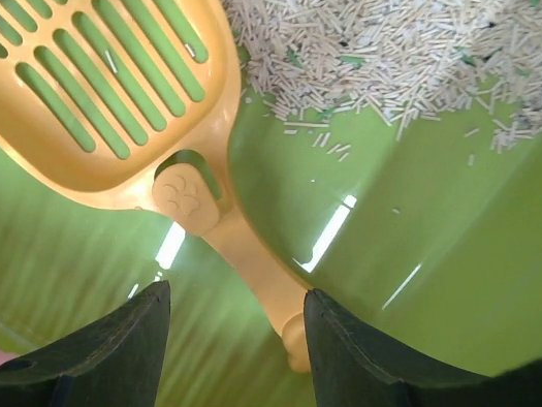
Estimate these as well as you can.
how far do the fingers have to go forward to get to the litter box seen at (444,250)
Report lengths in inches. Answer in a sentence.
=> That'd be 1.6 inches.
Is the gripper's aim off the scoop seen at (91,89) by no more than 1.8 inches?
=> no
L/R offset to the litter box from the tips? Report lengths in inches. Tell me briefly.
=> 3.9 inches right.
